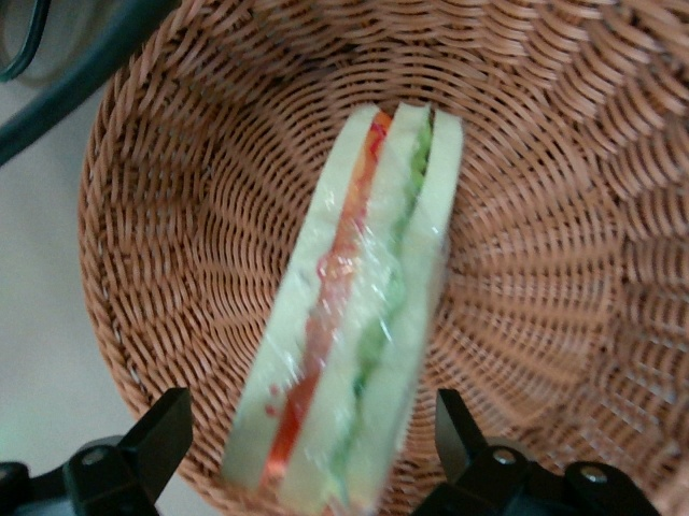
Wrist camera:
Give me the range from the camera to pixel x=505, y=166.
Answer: Approximately 19.1 centimeters
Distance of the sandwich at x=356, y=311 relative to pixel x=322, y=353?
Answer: Approximately 1.7 centimeters
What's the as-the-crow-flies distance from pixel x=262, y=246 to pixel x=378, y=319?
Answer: Approximately 11.9 centimeters
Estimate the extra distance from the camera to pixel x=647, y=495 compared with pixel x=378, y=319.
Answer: Approximately 3.2 centimeters
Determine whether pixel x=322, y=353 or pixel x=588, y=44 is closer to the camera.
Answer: Pixel x=322, y=353
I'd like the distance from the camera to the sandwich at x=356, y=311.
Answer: Approximately 13.1 centimeters
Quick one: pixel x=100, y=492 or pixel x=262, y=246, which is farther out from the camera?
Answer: Pixel x=262, y=246
